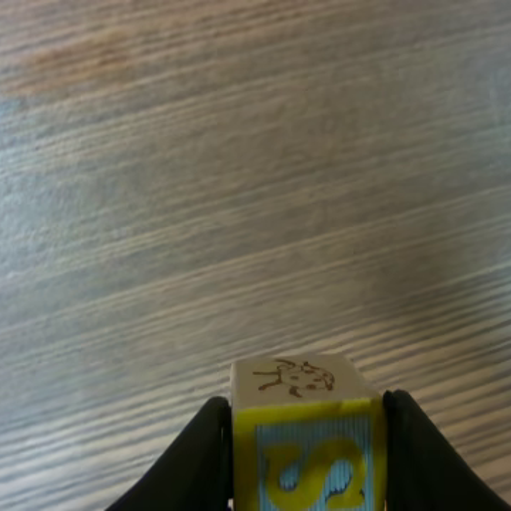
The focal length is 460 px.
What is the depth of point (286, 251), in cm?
19.2
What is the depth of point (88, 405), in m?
0.198
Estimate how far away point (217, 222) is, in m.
0.185
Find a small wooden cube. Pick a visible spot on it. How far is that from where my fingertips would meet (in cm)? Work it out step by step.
Where the fingertips would meet: at (305, 419), depth ~ 9.5 cm
Small wooden cube: at (310, 420), depth ~ 8.2 cm
Forward = object depth - fingertip depth = 8.2 - 9.5 = -1.3 cm
Right of the fingertips ~ 0.1 cm
Down from the fingertips ~ -0.4 cm
Straight-line distance = sqrt(forward**2 + right**2 + down**2) = sqrt((-1.3)**2 + 0.1**2 + (-0.4)**2) = 1.4 cm
